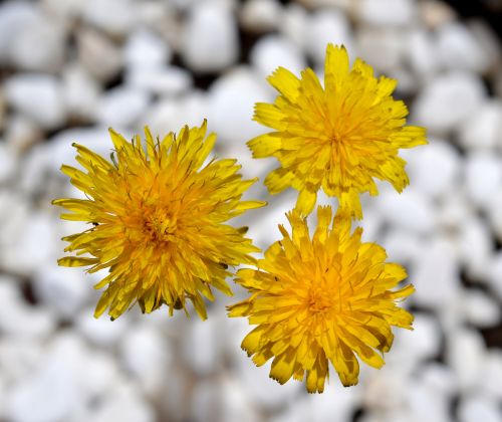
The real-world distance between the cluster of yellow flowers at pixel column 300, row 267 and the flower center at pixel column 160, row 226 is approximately 3 cm.
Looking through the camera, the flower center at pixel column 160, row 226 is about 18 cm away.
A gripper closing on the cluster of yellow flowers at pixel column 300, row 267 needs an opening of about 6 cm.
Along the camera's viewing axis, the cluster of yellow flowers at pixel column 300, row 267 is 18 cm out.
